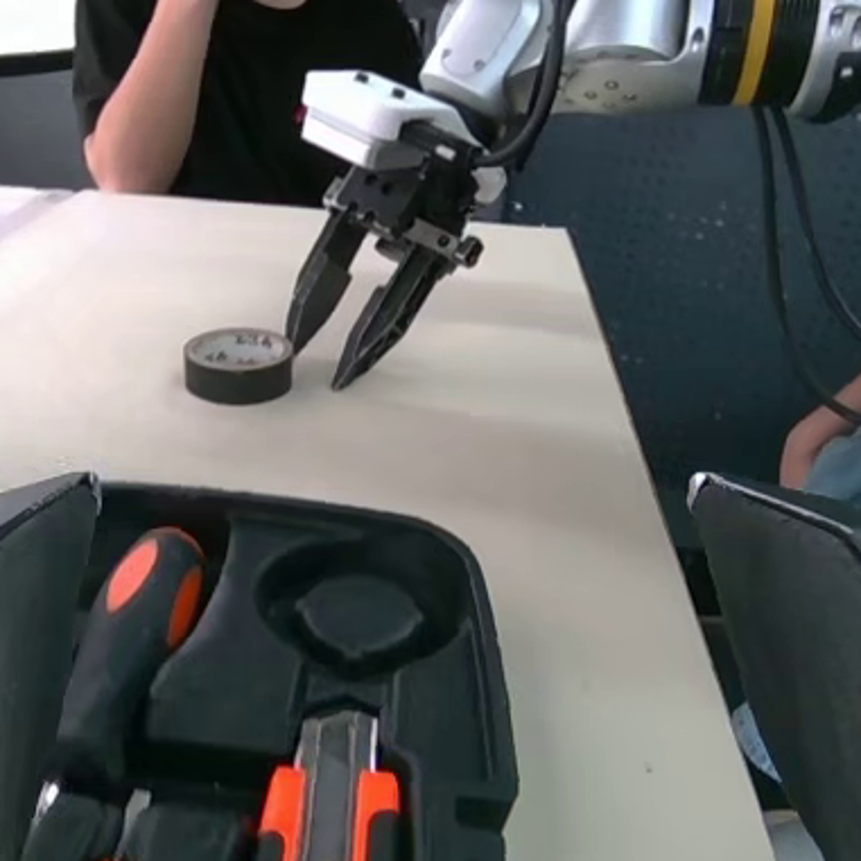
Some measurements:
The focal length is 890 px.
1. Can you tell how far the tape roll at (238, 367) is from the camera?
403 mm
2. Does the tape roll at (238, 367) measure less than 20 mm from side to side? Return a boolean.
false
